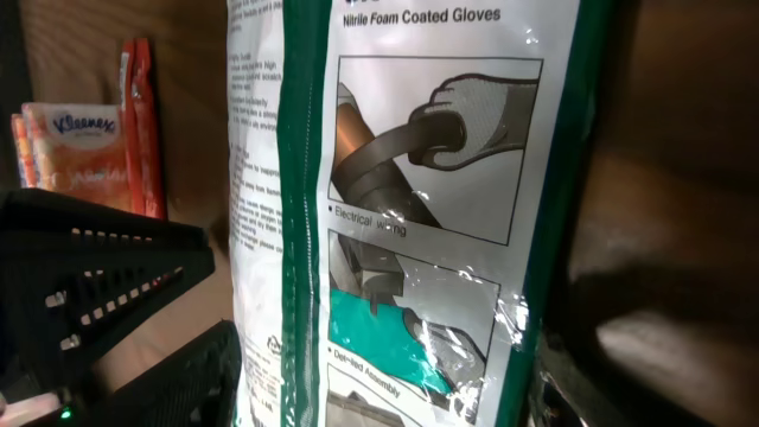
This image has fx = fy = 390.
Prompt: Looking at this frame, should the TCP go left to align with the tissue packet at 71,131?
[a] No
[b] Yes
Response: [b] Yes

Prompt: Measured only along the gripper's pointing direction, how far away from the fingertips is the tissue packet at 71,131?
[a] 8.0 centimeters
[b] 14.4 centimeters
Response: [b] 14.4 centimeters

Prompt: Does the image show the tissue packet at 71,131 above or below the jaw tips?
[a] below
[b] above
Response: [b] above

